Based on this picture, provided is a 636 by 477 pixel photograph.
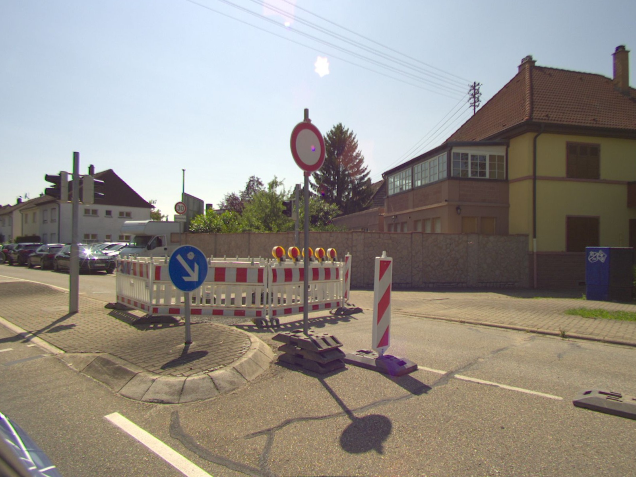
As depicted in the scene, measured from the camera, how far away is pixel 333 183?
46276mm

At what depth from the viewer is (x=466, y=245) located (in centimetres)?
1561

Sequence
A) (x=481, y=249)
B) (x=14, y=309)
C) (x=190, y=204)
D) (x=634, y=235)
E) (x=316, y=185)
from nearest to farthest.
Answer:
(x=14, y=309), (x=481, y=249), (x=634, y=235), (x=190, y=204), (x=316, y=185)

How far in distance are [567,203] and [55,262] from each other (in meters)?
26.1

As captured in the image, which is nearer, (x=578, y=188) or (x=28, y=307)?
(x=28, y=307)

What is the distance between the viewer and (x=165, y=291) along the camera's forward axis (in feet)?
32.3

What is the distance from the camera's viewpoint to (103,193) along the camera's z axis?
4848 cm

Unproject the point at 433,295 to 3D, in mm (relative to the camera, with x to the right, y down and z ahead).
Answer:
(3723, 1768, 12595)

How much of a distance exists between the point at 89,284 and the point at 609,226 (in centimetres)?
2152

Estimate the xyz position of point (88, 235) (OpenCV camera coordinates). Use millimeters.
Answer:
(-26842, -402, 47340)

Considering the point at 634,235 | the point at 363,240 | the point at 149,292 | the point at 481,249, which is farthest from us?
the point at 634,235

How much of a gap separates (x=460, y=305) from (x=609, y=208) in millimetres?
11960

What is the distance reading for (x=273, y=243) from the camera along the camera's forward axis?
1512 centimetres

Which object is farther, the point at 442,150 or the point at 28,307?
the point at 442,150

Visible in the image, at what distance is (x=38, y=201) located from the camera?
56531 mm

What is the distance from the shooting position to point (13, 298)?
10.6m

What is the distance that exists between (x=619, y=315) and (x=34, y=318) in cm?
1154

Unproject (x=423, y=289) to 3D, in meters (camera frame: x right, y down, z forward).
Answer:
(3.93, 1.86, 14.58)

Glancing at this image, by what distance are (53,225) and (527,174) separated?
49.4m

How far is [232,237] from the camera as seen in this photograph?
656 inches

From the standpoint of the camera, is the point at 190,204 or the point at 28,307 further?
the point at 190,204

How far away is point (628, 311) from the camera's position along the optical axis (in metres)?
8.90

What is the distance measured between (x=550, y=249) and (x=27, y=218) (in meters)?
63.5
